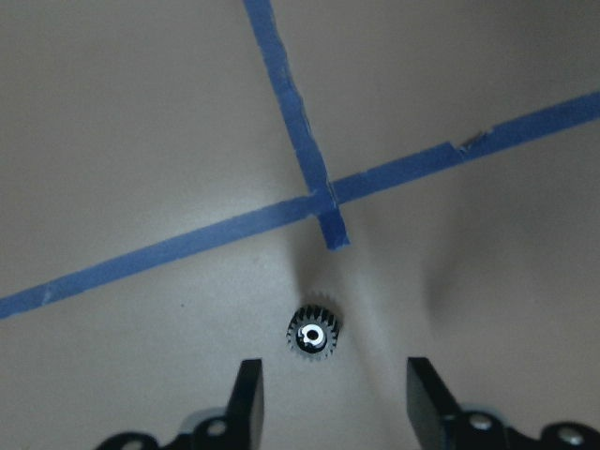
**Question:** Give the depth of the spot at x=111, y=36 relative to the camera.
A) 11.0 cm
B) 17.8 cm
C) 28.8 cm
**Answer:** B

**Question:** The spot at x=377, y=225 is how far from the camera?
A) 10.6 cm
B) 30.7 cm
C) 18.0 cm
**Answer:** C

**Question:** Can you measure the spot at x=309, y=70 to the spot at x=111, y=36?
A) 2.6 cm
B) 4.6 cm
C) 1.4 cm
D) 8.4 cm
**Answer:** D

